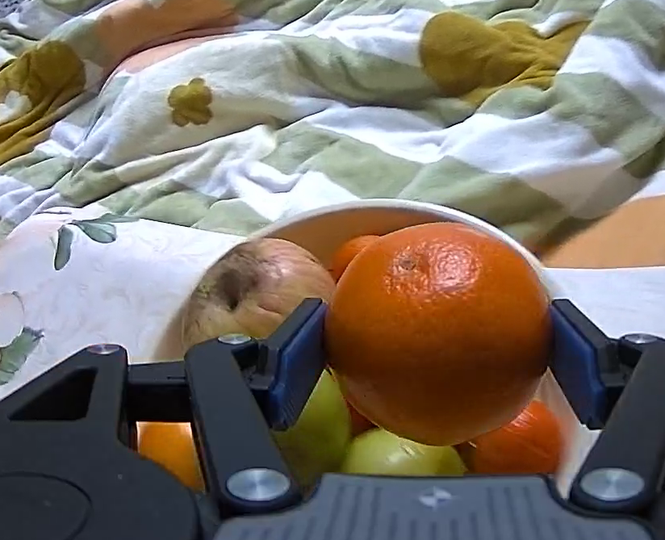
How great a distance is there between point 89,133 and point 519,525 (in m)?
0.876

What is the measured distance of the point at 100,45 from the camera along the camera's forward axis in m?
0.852

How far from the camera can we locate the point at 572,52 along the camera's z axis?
1.712 feet

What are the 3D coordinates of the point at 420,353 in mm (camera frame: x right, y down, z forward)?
(17, 16, 116)

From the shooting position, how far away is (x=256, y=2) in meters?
0.801

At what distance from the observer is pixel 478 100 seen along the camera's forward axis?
22.64 inches

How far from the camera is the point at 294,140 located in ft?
2.149

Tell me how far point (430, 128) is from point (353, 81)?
112mm

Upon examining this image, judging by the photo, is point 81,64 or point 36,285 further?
point 81,64

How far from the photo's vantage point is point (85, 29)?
853 mm

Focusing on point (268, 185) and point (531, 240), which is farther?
point (268, 185)

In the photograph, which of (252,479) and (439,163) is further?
(439,163)

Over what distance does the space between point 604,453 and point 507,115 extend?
1.574ft

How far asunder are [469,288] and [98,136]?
2.458 ft

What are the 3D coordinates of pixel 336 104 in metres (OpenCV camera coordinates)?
(0.003, -0.185, 0.662)

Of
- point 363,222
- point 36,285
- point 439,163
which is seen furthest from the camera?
point 439,163

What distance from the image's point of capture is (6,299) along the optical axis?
38.8 centimetres

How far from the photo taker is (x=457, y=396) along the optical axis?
0.382 feet

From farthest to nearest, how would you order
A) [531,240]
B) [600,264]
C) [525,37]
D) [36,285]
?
[525,37]
[531,240]
[600,264]
[36,285]

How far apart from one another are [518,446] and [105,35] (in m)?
0.877

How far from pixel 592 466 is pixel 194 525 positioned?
44 millimetres

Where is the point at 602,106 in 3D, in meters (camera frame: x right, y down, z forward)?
(0.226, -0.135, 0.456)

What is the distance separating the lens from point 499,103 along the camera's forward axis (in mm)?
518
